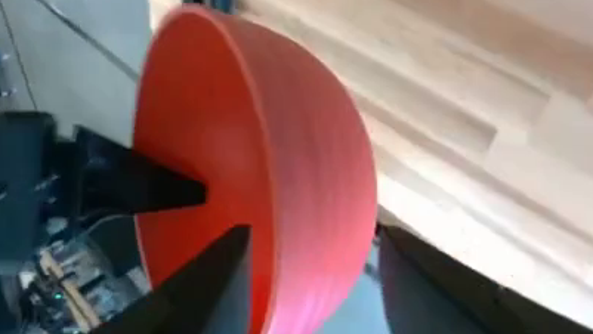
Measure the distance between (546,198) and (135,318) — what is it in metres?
0.393

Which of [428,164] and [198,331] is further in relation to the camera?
[428,164]

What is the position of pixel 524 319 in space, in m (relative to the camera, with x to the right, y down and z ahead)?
(0.031, 0.021, 0.066)

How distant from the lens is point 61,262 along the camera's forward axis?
11.755 ft

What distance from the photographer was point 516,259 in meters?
0.438

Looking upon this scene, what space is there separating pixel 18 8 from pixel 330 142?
466.9 centimetres

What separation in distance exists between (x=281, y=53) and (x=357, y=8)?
0.901 ft

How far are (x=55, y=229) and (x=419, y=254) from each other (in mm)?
183

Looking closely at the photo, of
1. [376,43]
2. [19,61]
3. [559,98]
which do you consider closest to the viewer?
[559,98]

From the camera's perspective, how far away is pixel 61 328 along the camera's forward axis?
3.659m

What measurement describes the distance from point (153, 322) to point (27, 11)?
4.568m

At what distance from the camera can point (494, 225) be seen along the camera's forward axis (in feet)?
1.434

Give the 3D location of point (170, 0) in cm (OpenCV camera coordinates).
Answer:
(-16.6, -22.0, 62.6)

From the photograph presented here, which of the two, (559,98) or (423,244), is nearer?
(423,244)

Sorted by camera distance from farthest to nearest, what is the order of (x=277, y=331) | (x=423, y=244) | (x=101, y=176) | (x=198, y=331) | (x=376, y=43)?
(x=376, y=43)
(x=101, y=176)
(x=277, y=331)
(x=423, y=244)
(x=198, y=331)

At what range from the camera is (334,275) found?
0.176 metres

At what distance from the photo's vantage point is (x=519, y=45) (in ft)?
1.125

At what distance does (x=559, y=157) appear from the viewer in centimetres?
36.4

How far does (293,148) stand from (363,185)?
0.126ft

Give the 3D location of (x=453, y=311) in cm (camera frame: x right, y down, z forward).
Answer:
(2.3, 2.1, 7.2)

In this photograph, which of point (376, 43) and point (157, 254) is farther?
point (376, 43)

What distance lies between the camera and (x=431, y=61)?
40.3 cm

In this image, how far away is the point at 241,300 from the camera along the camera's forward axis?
88mm
